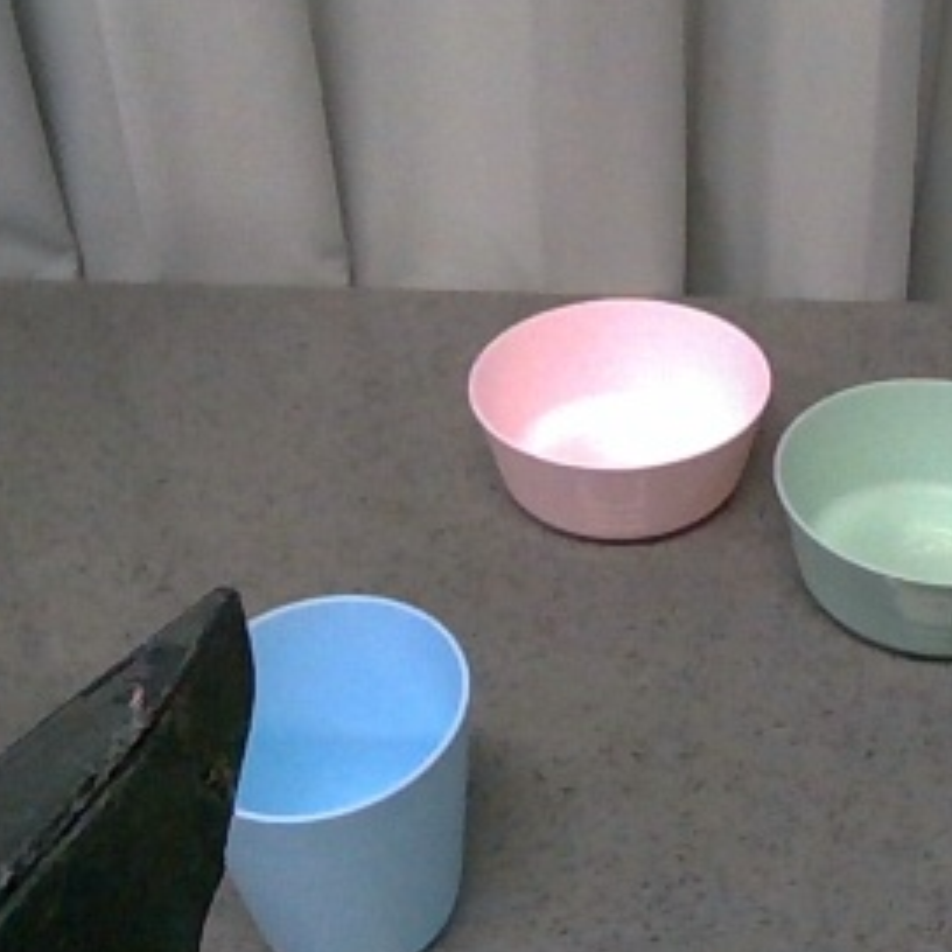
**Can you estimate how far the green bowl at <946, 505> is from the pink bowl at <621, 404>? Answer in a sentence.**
The pink bowl at <621, 404> and the green bowl at <946, 505> sit about 149 mm from each other.

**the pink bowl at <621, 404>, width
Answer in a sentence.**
The physical width of the pink bowl at <621, 404> comes out to 114 mm.

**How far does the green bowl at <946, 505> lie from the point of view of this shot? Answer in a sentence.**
Seen from the camera, the green bowl at <946, 505> lies at a depth of 549 mm.

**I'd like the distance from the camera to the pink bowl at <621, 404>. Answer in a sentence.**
Judging by eye, the pink bowl at <621, 404> is 610 mm from the camera.

